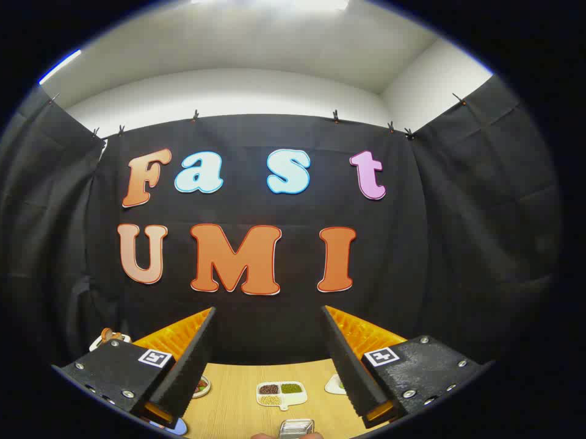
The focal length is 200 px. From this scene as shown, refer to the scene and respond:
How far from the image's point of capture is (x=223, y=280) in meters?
0.696

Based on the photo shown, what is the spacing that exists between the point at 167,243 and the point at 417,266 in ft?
3.750

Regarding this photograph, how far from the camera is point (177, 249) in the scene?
0.691 meters

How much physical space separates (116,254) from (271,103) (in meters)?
1.379

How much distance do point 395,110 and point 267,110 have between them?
4.238 ft

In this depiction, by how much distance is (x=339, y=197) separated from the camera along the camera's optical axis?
842 millimetres

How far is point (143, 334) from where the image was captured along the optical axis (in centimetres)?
60.1

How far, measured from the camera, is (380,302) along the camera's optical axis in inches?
30.36

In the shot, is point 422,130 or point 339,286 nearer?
point 339,286

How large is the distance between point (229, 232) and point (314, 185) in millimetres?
410

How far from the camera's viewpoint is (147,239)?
0.679 meters

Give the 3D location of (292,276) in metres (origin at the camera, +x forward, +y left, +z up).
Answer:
(0.739, -0.002, -0.250)

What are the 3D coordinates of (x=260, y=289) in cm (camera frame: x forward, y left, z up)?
(71.0, 12.0, -30.5)

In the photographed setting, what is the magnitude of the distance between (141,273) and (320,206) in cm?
83.8

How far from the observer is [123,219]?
2.215 ft

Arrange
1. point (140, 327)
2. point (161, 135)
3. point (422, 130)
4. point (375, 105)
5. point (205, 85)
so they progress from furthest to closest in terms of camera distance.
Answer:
point (375, 105) → point (205, 85) → point (422, 130) → point (161, 135) → point (140, 327)

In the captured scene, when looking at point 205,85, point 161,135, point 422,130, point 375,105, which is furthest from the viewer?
point 375,105

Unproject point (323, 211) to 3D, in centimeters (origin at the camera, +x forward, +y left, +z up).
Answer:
(81.3, -12.4, 3.6)

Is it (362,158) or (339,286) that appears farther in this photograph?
(362,158)

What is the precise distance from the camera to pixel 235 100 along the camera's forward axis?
1.068m

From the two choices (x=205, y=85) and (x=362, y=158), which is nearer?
(x=362, y=158)

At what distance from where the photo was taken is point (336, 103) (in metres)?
1.321

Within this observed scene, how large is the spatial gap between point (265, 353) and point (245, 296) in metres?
0.317
